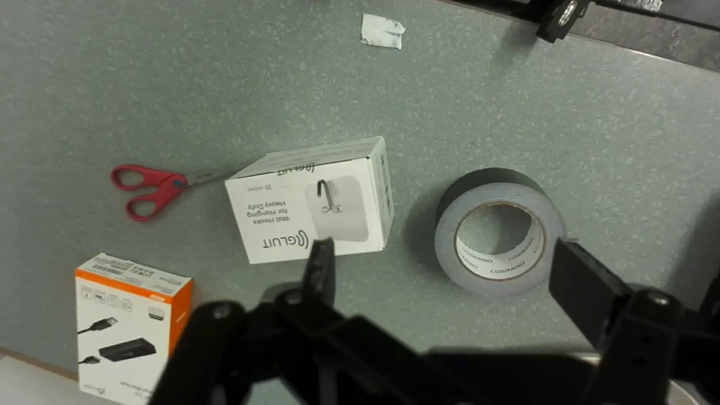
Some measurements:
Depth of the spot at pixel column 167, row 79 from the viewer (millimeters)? 448 mm
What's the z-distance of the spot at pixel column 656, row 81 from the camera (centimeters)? 36 cm
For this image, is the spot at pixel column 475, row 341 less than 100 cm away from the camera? yes
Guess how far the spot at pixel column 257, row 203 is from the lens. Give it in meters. 0.37 m
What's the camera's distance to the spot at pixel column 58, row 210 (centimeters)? 54 cm
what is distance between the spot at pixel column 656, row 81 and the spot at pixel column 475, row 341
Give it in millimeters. 322 mm
